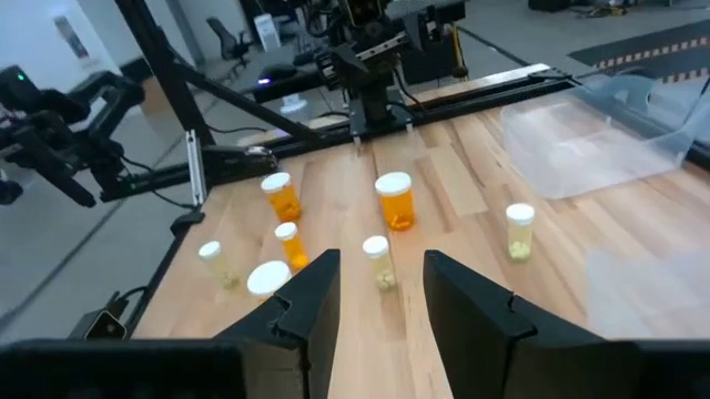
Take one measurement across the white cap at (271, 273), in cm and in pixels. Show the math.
True size ~ 4.5 cm
Edge pixels: (250, 293), (284, 263)
Size in the image = sqrt((284 - 250)**2 + (293 - 263)**2) = 45 px
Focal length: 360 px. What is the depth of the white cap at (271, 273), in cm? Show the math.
Distance = focal length * true size / size in the image = 360 * 4.5 / 45 = 36.0 cm
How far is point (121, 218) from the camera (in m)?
2.794
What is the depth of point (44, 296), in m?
2.160
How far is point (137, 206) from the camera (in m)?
2.919
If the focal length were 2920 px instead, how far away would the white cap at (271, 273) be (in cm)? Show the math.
Distance = focal length * true size / size in the image = 2920 * 4.5 / 45 = 292.0 cm
